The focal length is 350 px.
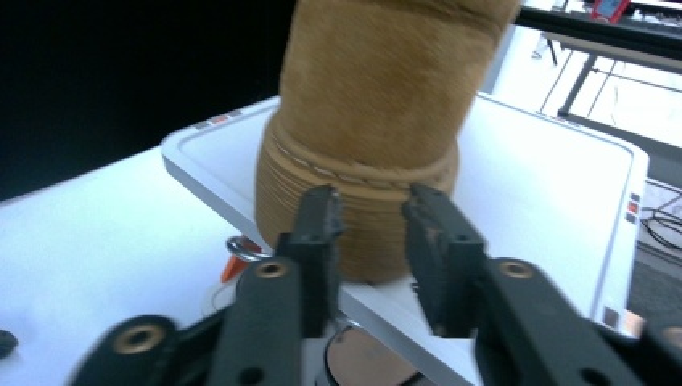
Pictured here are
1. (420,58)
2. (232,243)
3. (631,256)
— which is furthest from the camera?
(232,243)

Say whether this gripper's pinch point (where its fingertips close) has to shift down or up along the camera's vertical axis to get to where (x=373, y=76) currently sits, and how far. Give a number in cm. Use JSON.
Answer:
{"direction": "up", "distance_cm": 4.2}

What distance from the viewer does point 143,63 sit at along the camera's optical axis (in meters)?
1.151

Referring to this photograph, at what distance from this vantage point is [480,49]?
108 millimetres

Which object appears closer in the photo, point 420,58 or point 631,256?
point 420,58

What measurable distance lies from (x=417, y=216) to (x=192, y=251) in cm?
32.9

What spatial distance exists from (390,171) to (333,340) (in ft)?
0.522

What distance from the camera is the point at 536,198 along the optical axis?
0.195 meters

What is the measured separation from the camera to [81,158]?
1.075m

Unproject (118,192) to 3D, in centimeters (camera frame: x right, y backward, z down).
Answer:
(-27.1, -42.4, 0.0)

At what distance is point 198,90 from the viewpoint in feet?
4.623

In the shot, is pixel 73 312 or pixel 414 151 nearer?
pixel 414 151

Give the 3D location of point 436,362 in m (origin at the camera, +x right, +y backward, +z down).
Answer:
(0.032, -0.117, 0.057)

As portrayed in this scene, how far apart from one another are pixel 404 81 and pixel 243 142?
0.441 feet

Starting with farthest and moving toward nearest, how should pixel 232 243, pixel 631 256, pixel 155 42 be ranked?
pixel 155 42, pixel 232 243, pixel 631 256

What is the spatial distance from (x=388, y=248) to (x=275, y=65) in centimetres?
149.3

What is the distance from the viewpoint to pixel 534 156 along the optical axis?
9.21 inches

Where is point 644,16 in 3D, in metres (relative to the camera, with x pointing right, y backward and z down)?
(1.024, -1.174, -0.592)

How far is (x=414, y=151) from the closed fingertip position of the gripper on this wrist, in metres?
0.026

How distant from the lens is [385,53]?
0.335ft

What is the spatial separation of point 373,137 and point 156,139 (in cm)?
141.8

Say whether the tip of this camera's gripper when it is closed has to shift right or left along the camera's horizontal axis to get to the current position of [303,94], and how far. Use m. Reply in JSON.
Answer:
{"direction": "left", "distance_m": 0.021}

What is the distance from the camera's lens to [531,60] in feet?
4.958

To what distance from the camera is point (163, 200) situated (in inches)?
16.51

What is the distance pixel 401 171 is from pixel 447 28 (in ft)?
0.151

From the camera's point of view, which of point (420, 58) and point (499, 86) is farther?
point (499, 86)

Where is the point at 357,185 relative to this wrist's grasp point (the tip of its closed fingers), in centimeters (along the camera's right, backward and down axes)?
(-0.3, -0.6, -0.9)
